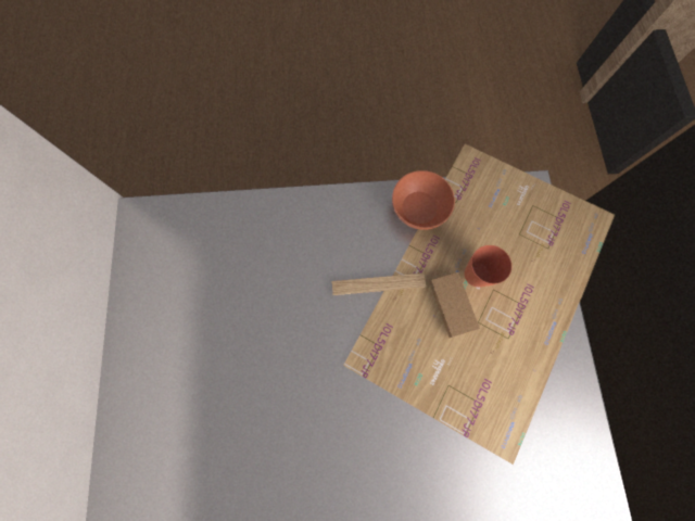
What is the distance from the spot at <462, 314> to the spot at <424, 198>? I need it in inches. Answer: 12.7
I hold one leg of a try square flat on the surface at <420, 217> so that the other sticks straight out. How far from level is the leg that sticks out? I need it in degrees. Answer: 88
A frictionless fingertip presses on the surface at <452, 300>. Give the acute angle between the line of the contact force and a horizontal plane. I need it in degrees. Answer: 90
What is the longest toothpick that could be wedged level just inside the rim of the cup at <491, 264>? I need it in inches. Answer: 3.5
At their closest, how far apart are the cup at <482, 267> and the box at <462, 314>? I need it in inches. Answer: 0.6
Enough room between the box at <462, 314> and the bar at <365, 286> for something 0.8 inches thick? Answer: Nope
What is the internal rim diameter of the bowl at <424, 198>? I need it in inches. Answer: 6.0
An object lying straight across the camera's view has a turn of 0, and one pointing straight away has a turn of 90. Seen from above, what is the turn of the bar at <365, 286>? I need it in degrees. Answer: 5
